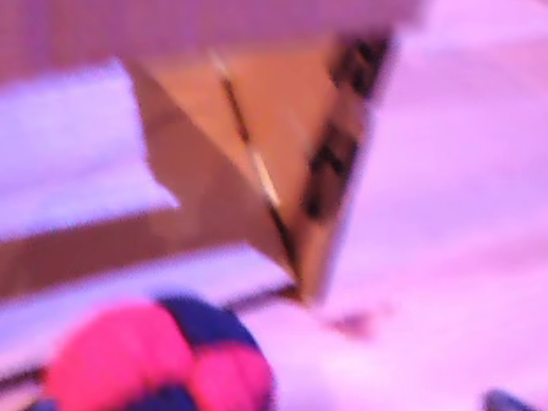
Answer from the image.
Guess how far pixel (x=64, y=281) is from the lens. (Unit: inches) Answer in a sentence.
Pixel (x=64, y=281) has a depth from the camera of 8.7 in.
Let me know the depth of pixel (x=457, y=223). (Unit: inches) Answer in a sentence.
The camera depth at pixel (x=457, y=223) is 12.0 in.
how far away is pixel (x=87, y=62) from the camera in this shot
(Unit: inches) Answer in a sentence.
The distance between the lens and pixel (x=87, y=62) is 5.3 in.
